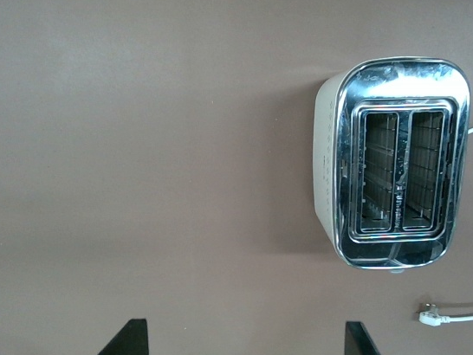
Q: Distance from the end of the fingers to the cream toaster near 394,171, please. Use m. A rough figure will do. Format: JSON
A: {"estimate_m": 0.31}
